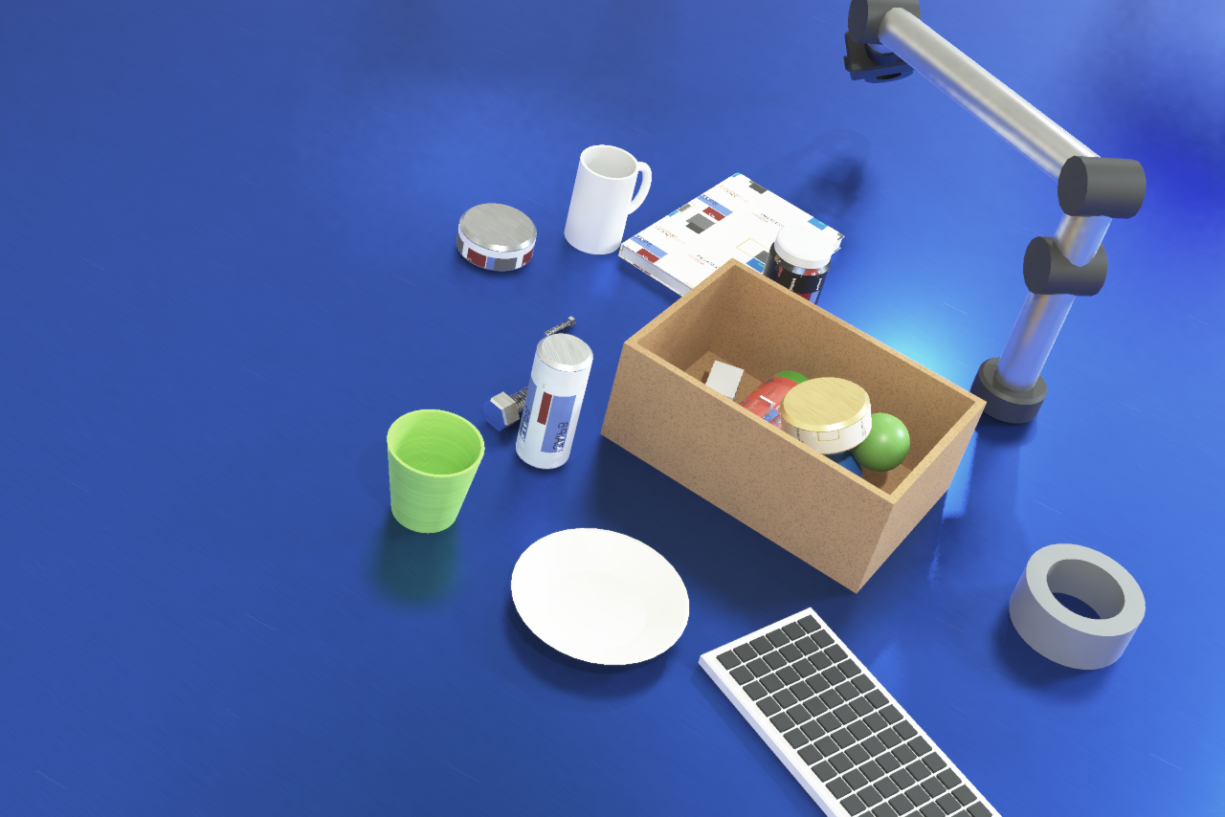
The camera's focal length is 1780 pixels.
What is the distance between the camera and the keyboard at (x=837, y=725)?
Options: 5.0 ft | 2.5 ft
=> 5.0 ft
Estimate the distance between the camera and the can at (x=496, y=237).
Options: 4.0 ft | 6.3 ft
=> 6.3 ft
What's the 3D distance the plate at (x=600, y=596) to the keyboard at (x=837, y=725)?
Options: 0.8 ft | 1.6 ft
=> 0.8 ft
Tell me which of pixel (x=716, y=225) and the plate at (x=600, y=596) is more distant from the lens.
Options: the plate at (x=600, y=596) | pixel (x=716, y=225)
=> pixel (x=716, y=225)
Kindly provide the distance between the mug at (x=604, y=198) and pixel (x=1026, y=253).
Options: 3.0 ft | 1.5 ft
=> 1.5 ft
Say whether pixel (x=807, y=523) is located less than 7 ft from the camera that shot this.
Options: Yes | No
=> Yes
